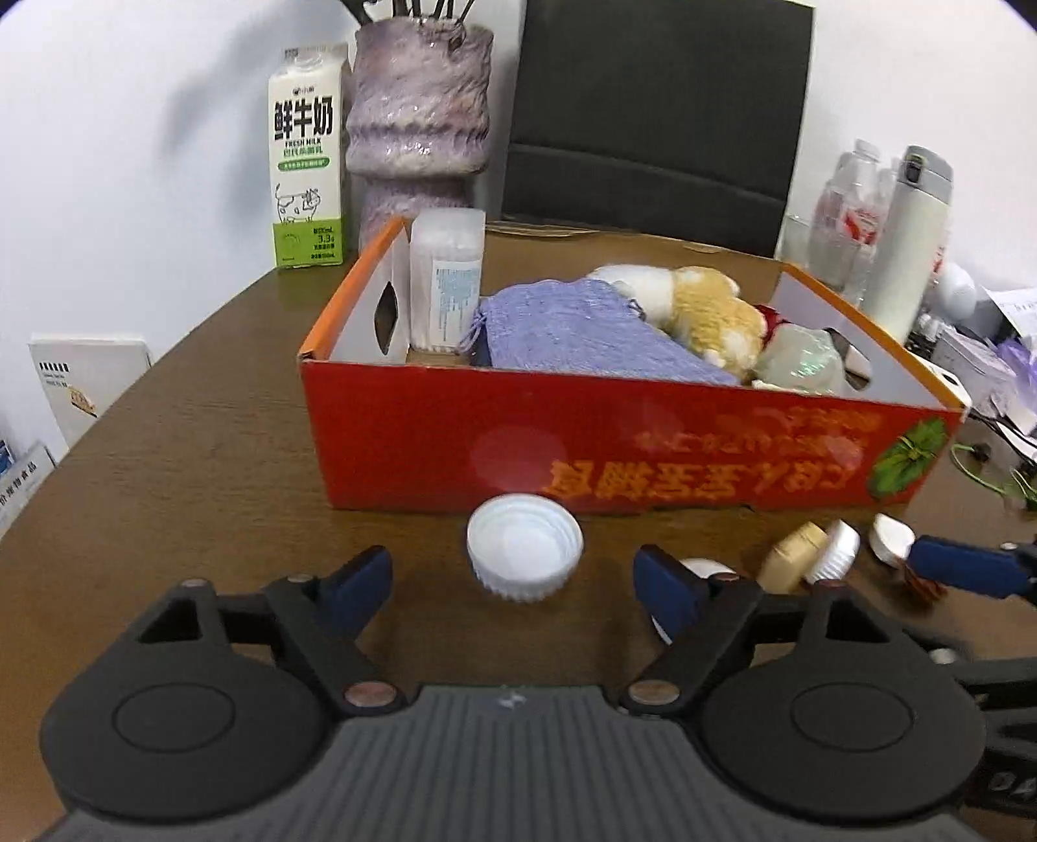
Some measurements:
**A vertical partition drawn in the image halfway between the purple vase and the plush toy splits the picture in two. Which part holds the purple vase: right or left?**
left

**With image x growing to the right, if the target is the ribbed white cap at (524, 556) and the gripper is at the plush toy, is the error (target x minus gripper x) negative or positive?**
negative

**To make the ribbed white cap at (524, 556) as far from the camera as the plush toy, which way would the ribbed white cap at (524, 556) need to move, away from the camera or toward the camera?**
away from the camera

